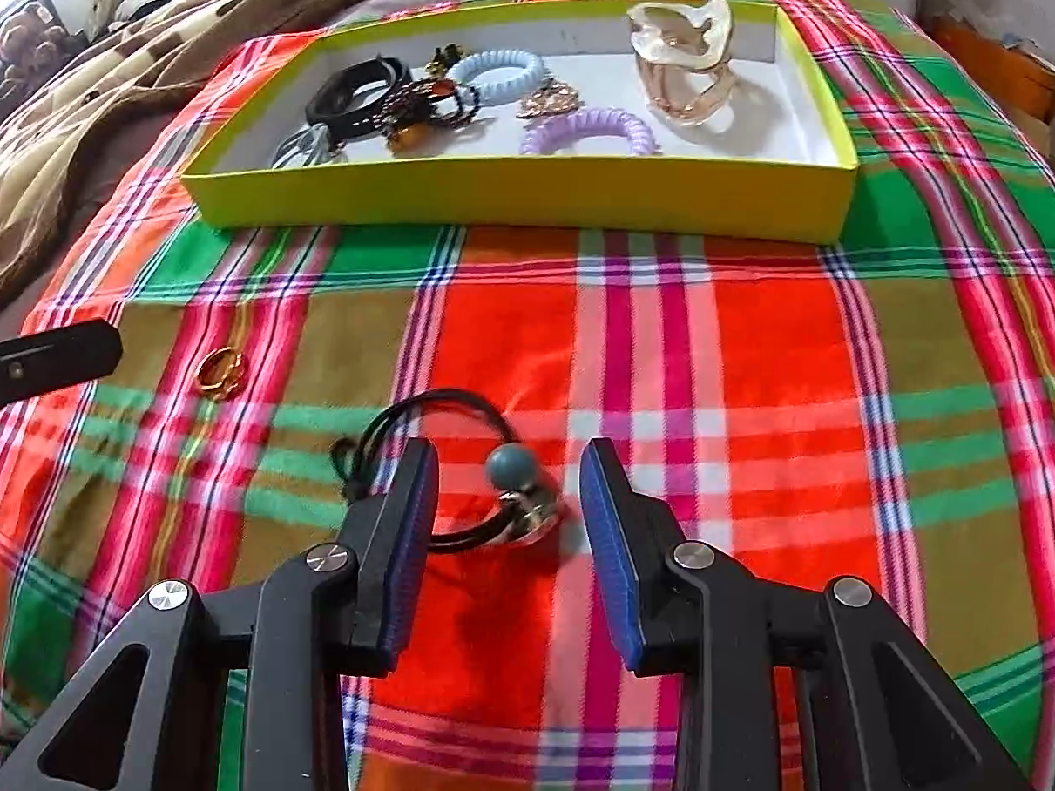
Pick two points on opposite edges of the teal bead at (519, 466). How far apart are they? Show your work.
True span ≈ 1.3 cm
Opposite edges: (485, 468), (538, 465)
Span in the image = √((538 - 485)² + (468 - 465)²) = 53 px
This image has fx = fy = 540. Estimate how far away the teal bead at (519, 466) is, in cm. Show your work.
Depth = focal length × true span / span in the image = 540 × 1.3 / 53 = 13.2 cm
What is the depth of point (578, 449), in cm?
13.7
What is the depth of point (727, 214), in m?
0.162
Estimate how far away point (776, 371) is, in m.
0.138
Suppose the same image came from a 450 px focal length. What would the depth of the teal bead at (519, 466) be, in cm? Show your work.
Depth = focal length × true span / span in the image = 450 × 1.3 / 53 = 11.0 cm
